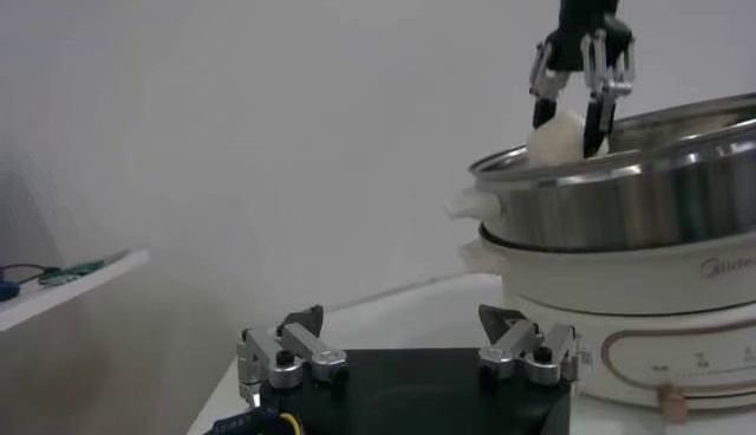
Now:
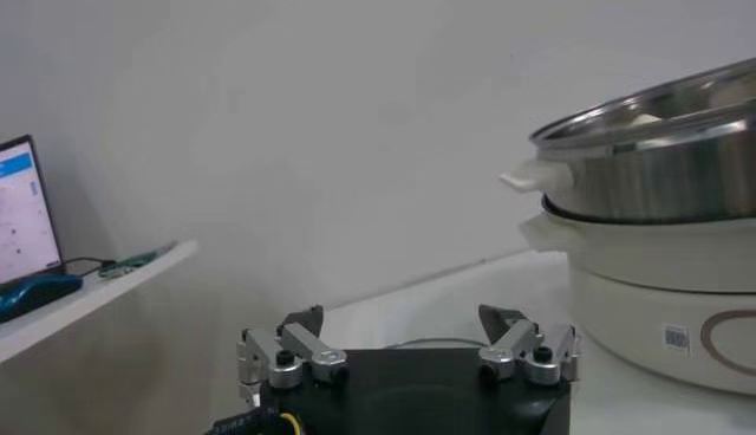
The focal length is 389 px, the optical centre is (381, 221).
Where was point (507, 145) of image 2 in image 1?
[458, 172]
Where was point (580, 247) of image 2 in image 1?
[507, 271]
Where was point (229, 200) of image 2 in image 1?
[186, 211]
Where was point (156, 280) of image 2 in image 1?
[103, 290]
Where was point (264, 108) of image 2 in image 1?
[225, 123]
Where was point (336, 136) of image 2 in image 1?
[295, 154]
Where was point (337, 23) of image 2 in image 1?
[302, 47]
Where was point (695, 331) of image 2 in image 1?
[596, 349]
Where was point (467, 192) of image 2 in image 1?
[420, 214]
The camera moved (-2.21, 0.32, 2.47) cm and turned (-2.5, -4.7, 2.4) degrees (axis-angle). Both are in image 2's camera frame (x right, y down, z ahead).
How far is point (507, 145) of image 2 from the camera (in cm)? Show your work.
In image 1: (458, 172)
Lens distortion: small
With the camera's turn undone = (458, 172) rotated by (2.5, 4.7, -2.4) degrees = (490, 150)
Parallax in x = 490 - 507 = -17 px
Pixels from centre = 490 - 381 = 109 px
Depth = (focal length · move right - pixels from centre · move ahead) / parallax = (389 · (-2.21) - 109 · 2.47) / (-17) = (-859.69 - 269.23) / (-17) = -1128.92 / (-17) = 66.4 cm
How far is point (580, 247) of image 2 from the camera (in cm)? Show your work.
In image 1: (507, 271)
Lens distortion: small
With the camera's turn undone = (507, 271) rotated by (2.5, 4.7, -2.4) degrees = (544, 249)
Parallax in x = 544 - 580 = -36 px
Pixels from centre = 544 - 381 = 163 px
Depth = (focal length · move right - pixels from centre · move ahead) / parallax = (389 · (-2.21) - 163 · 2.47) / (-36) = (-859.69 - 402.61) / (-36) = -1262.3 / (-36) = 35.1 cm
